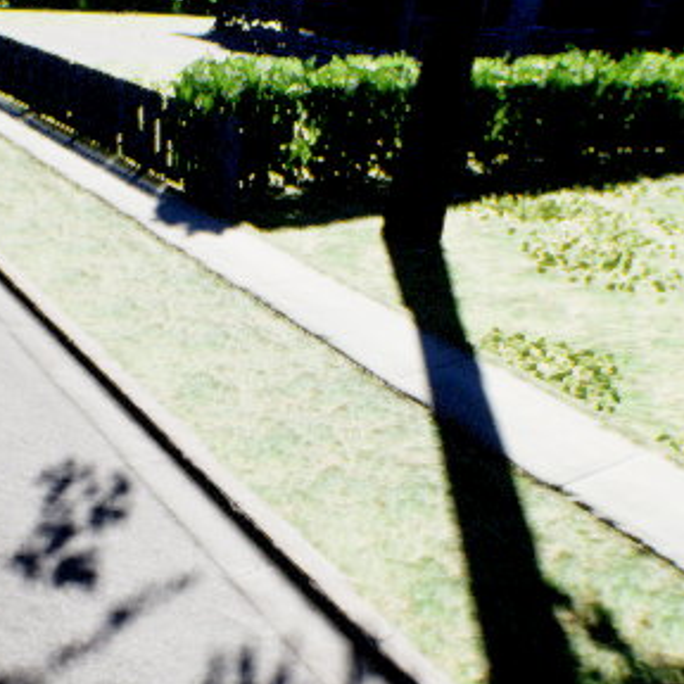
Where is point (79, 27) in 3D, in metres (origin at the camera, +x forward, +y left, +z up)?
(32.44, 11.20, 13.18)

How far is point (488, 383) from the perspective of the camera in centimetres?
701

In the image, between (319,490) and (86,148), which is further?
(86,148)

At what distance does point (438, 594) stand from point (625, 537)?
154 centimetres

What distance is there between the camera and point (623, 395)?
24.3ft

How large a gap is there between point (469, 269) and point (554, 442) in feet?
13.9

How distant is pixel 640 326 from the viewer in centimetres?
906

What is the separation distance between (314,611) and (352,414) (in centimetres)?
212

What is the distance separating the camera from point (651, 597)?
15.4ft

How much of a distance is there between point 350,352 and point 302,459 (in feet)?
6.31

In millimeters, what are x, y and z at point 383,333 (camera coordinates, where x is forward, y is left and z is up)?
(7690, -374, 54)

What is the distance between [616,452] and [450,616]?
2.57m

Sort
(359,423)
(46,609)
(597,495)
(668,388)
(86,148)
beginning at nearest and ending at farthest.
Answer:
(46,609), (597,495), (359,423), (668,388), (86,148)

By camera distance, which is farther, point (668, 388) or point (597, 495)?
point (668, 388)

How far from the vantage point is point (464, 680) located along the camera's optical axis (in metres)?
3.85

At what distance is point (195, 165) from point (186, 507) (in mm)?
7244

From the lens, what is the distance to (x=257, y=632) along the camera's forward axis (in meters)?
4.04

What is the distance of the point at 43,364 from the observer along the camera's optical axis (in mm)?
6373

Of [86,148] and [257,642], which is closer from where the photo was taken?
[257,642]

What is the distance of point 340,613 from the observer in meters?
4.18

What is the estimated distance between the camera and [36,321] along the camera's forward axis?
710cm

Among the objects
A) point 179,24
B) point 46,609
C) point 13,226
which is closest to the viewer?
point 46,609

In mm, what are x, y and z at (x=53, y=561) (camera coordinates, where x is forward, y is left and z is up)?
(4242, 1724, -1312)
